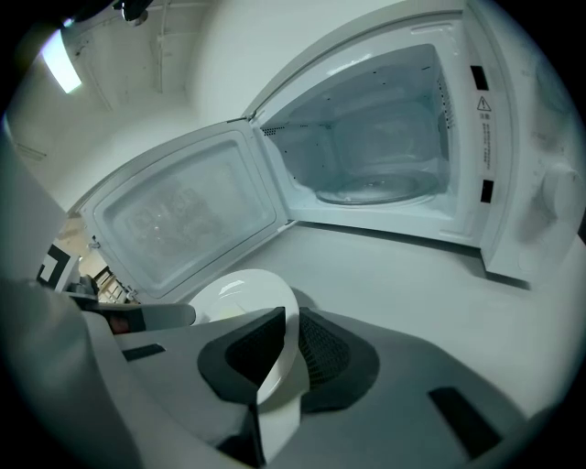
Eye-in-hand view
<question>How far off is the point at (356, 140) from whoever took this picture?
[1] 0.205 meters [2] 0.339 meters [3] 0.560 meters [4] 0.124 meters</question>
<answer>2</answer>
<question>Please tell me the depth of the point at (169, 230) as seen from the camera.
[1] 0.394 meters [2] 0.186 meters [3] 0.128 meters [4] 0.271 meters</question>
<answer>2</answer>
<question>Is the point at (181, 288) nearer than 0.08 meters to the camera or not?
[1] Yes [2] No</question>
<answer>2</answer>
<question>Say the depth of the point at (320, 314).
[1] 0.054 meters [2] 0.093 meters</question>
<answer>2</answer>
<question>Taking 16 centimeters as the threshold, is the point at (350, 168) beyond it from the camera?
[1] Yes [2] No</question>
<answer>1</answer>
